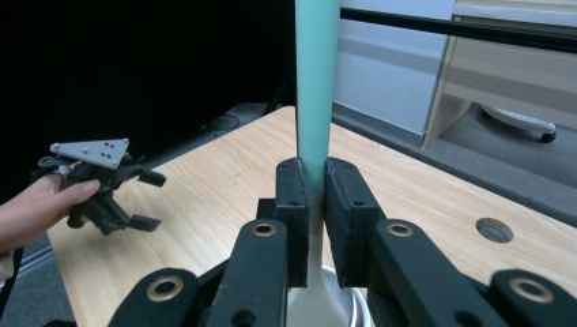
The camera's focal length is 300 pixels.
Q1. Give me the depth of the point at [440, 29].
A1. 101.4 cm

Q2. how far away is the teal handle located at [316, 82] from the camera in this shot
A2. 8.3 cm

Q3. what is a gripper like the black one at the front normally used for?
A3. it's used for grabbing and holding things.

Q4. Which is nearer to the camera, would you say: the point at [40, 104] or the point at [168, 169]?
A4. the point at [168, 169]

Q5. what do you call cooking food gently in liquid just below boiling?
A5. simmering

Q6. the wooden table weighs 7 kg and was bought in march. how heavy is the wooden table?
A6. 7 kg

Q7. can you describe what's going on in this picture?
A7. a black gripper is holding a long upright object that fades from teal to a pale whitish colour, above a light wood table. on the left, a hand is holding another black gripper-like device with a metal plate on top. behind the table there's grey carpet, some pale furniture and a very dark area.

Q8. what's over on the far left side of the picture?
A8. it's a person's hand holding a black mechanical device with a metal plate on it.

